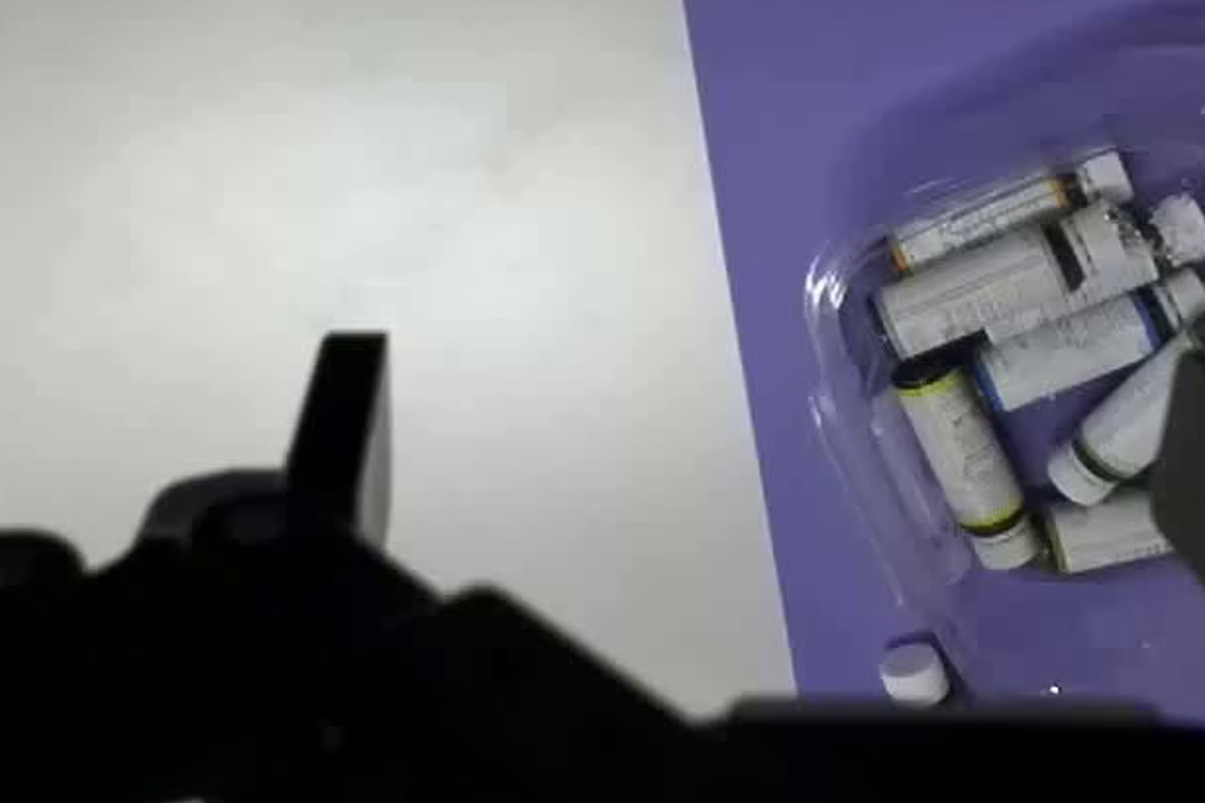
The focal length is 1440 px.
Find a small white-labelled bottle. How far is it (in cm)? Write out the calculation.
Position in the image: (1033, 197)
Endpoints: (890, 247), (1126, 173)
Size in the image = √((1126 - 890)² + (247 - 173)²) = 247 px
Actual size ≈ 7.5 cm
Distance from the camera = focal length · actual size / size in the image = 1440 · 7.5 / 247 = 43.7 cm
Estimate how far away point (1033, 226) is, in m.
0.452
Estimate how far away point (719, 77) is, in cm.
49.0
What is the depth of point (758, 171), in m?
0.496
